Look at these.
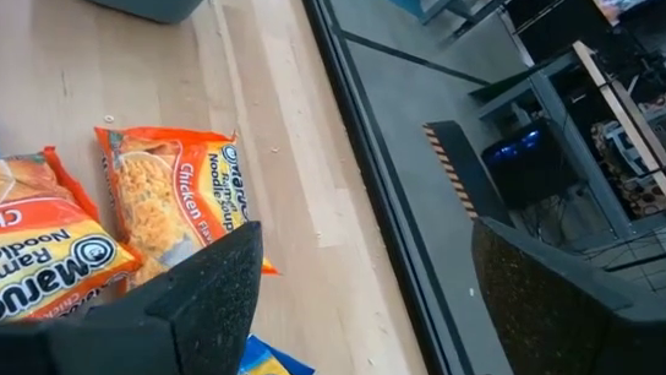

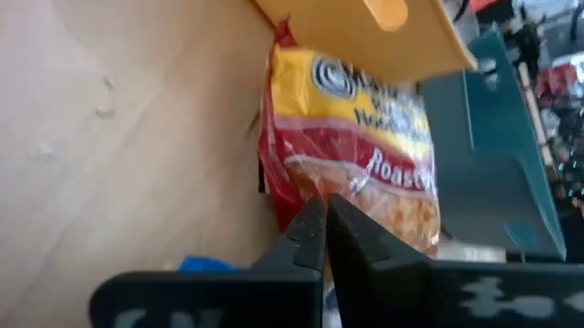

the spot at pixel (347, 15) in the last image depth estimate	5.6 inches
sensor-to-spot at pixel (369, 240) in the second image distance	2.8 inches
